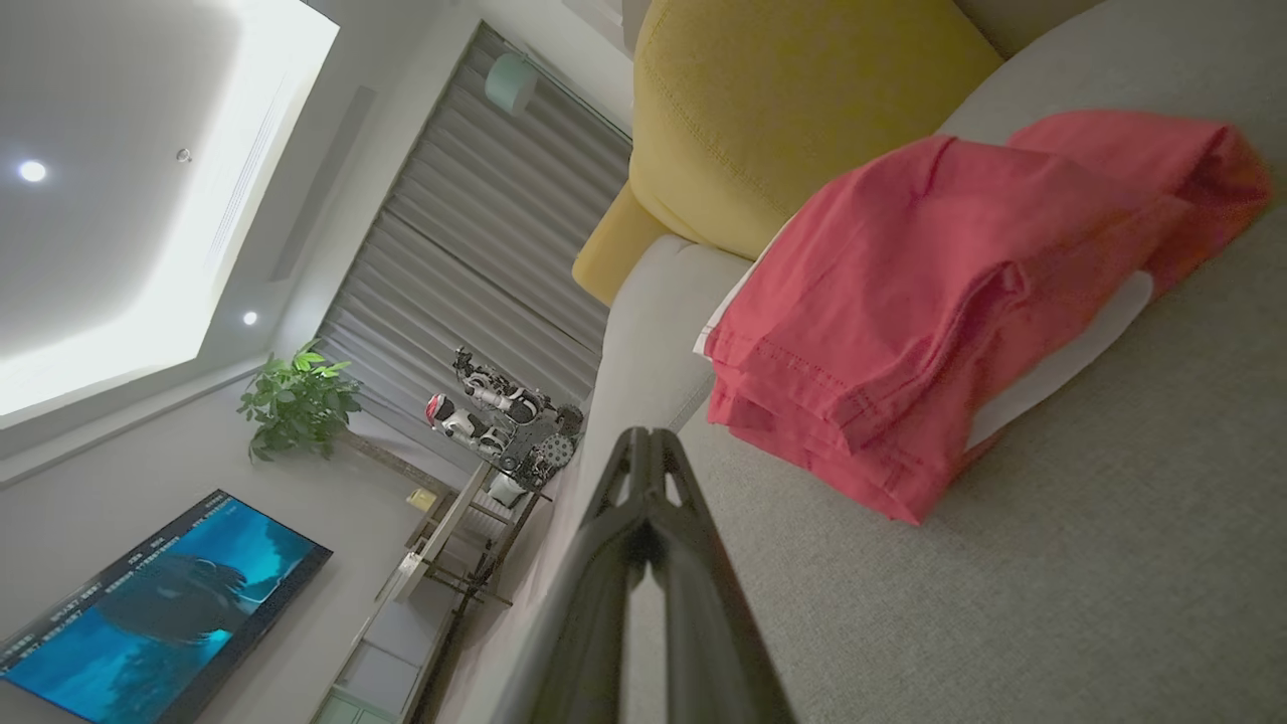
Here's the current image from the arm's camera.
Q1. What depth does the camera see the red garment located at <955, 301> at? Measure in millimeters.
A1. 178 mm

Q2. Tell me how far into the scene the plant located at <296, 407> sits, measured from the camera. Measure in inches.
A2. 125 in

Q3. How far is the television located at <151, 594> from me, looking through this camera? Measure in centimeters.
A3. 211 cm

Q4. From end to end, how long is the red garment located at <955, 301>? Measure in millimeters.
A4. 221 mm

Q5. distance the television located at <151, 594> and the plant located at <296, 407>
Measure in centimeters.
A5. 135 cm

